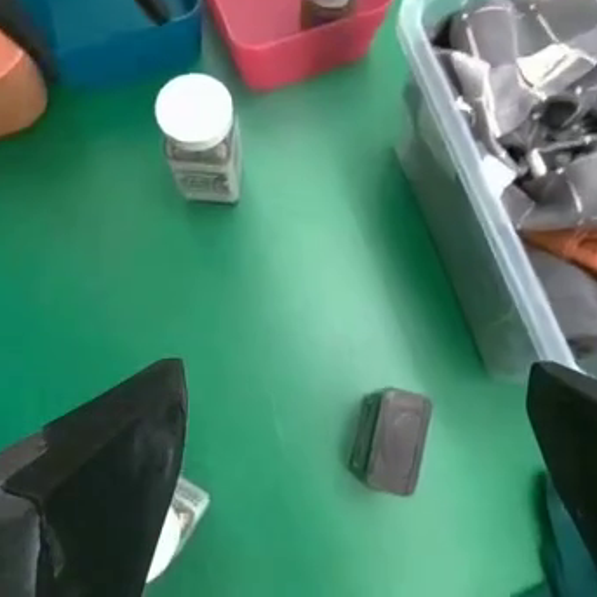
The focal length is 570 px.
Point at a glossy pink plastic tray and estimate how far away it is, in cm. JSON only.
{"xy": [293, 49], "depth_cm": 42.0}
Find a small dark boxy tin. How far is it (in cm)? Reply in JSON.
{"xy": [394, 441], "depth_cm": 32.2}
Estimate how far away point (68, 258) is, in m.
0.426
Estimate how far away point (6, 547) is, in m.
0.051
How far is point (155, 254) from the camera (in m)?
0.429
